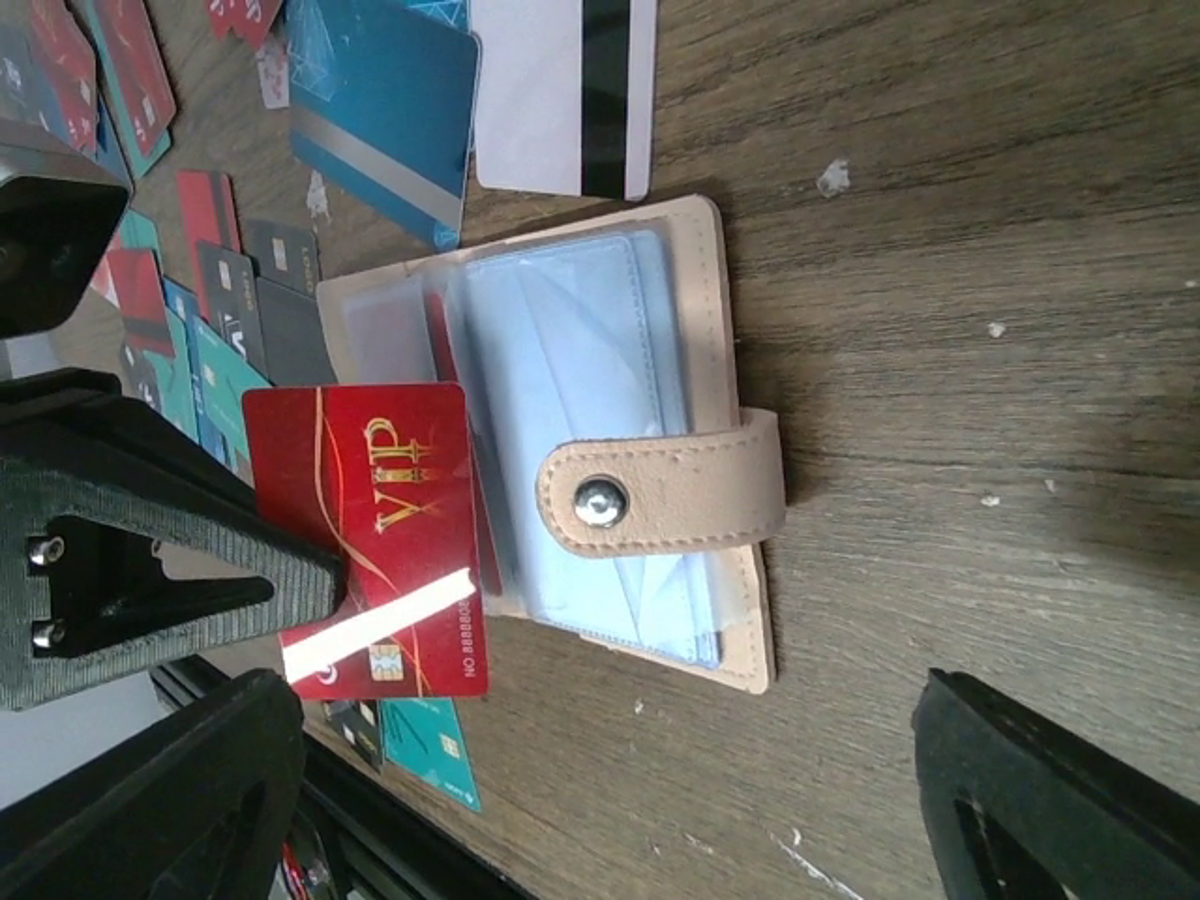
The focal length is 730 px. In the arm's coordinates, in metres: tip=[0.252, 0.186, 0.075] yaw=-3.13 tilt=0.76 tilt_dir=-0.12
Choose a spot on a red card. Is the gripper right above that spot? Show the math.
Red card: pixel (360, 467)
Where the gripper would land: (840, 549)
Gap right in the picture: about -0.102 m
Gap up in the picture: about 0.001 m
Picture right, in the arm's axes = (cos(yaw), sin(yaw)) = (cos(-3.13), sin(-3.13)) = (-1.000, -0.012)
Picture up, in the arm's axes = (-sin(yaw), cos(yaw)) = (0.012, -1.000)
Move = gap right * picture right + gap up * picture up = -0.102 * (-1.000, -0.012) + 0.001 * (0.012, -1.000) = (0.102, 0.000) m
New position = tip + move = (0.252, 0.186) + (0.102, 0.000) = (0.354, 0.186) m
Distance to move = sqrt(0.102^2 + 0.000^2) = 0.102 m
Lined up (within 0.02 m)? 0.102 >= 0.02, so no
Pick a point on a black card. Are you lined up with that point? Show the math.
Black card: pixel (282, 248)
Where the gripper would land: (840, 549)
Gap right in the picture: about -0.215 m
Gap up in the picture: about 0.045 m
Picture right, in the arm's axes = (cos(yaw), sin(yaw)) = (cos(-3.13), sin(-3.13)) = (-1.000, -0.012)
Picture up, in the arm's axes = (-sin(yaw), cos(yaw)) = (0.012, -1.000)
Move = gap right * picture right + gap up * picture up = -0.215 * (-1.000, -0.012) + 0.045 * (0.012, -1.000) = (0.216, -0.042) m
New position = tip + move = (0.252, 0.186) + (0.216, -0.042) = (0.468, 0.144) m
Distance to move = sqrt(0.216^2 + (-0.042)^2) = 0.220 m
Lined up (within 0.02 m)? 0.220 >= 0.02, so no
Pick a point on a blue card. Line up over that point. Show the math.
Blue card: pixel (385, 75)
Where the gripper would land: (840, 549)
Gap right in the picture: about -0.134 m
Gap up in the picture: about 0.093 m
Picture right, in the arm's axes = (cos(yaw), sin(yaw)) = (cos(-3.13), sin(-3.13)) = (-1.000, -0.012)
Picture up, in the arm's axes = (-sin(yaw), cos(yaw)) = (0.012, -1.000)
Move = gap right * picture right + gap up * picture up = -0.134 * (-1.000, -0.012) + 0.093 * (0.012, -1.000) = (0.135, -0.091) m
New position = tip + move = (0.252, 0.186) + (0.135, -0.091) = (0.387, 0.095) m
Distance to move = sqrt(0.135^2 + (-0.091)^2) = 0.163 m
Already lined up (within 0.02 m)? 0.163 >= 0.02, so no
